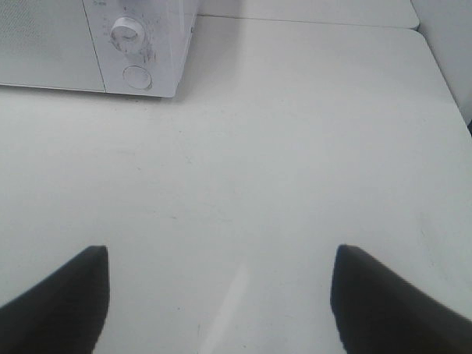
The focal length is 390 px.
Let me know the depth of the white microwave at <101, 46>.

approx. 46.8 centimeters

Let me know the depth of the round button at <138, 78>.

approx. 49.8 centimeters

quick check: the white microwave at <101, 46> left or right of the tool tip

left

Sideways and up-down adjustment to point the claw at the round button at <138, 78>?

left: 9.9 centimeters and up: 0.6 centimeters

